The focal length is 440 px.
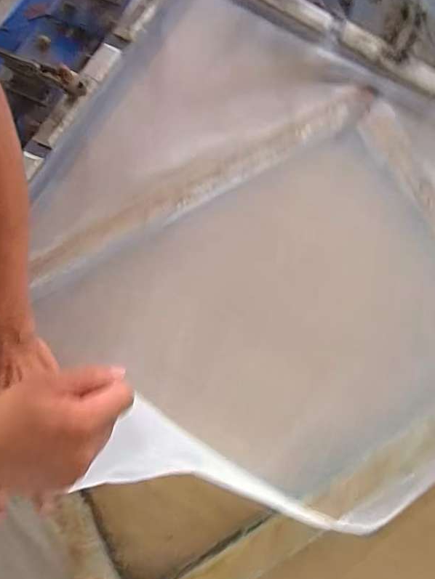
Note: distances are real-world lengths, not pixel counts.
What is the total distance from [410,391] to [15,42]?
0.649m

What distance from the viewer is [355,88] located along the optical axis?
516 mm

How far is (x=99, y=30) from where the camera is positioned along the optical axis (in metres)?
0.521

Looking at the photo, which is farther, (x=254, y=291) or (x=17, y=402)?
(x=254, y=291)

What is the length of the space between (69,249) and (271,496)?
0.334m

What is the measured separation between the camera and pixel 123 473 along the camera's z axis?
0.465 m

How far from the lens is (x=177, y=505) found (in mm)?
506

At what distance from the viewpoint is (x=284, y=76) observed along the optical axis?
1.715 feet

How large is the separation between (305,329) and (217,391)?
0.125 m

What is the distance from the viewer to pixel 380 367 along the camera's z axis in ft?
1.677

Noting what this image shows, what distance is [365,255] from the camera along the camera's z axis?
1.686 feet

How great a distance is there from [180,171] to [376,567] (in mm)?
481

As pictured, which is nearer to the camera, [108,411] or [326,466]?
[108,411]

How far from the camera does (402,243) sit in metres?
0.505

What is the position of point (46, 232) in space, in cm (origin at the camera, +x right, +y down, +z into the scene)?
(-19.5, -7.1, 50.8)

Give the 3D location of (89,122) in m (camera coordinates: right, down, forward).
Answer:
(-0.153, -0.205, 0.509)

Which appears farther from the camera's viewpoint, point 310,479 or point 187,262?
point 187,262

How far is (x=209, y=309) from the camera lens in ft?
1.782

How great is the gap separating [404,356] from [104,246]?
363 mm

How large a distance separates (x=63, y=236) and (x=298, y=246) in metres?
0.275

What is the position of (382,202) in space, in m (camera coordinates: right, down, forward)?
(0.194, -0.107, 0.504)
